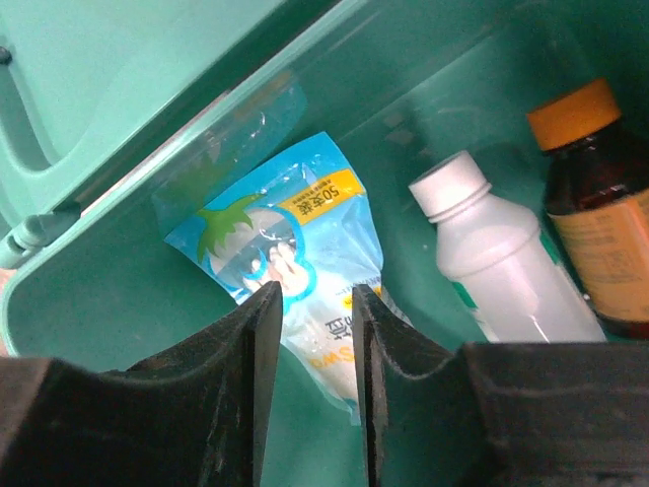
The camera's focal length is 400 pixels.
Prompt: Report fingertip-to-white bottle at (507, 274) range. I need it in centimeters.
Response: Roughly 7.2cm

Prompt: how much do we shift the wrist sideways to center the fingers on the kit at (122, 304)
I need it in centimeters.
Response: Left 8.0cm

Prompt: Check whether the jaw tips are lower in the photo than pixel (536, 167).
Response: Yep

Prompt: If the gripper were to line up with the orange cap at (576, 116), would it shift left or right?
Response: Right

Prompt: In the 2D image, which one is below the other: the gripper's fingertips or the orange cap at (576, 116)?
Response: The gripper's fingertips

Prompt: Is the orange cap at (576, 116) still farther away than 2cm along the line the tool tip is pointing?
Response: Yep

